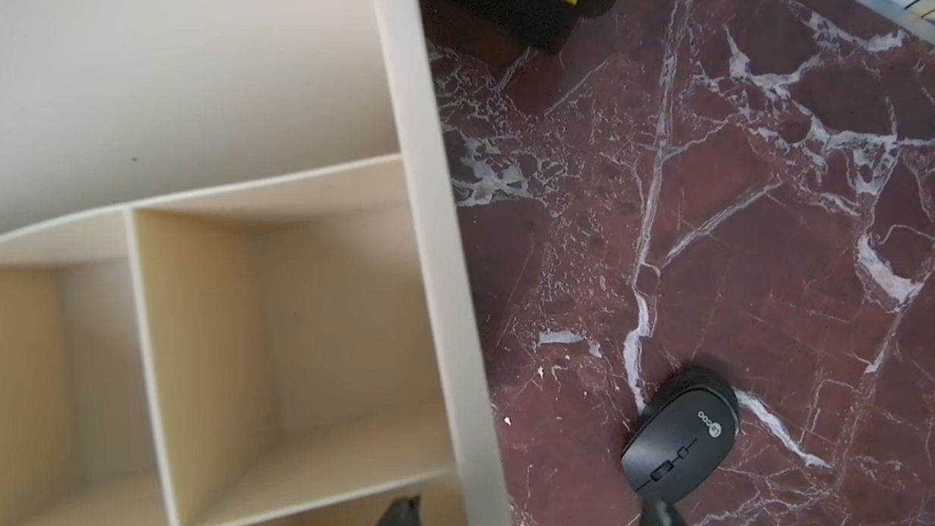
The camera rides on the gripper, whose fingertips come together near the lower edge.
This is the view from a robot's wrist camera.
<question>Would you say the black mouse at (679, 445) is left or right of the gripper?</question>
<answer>Right.</answer>
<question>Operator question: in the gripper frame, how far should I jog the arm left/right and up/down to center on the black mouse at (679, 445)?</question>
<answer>4.2 inches right / 7.9 inches down.</answer>
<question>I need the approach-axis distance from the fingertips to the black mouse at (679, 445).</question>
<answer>Around 7.9 inches.</answer>
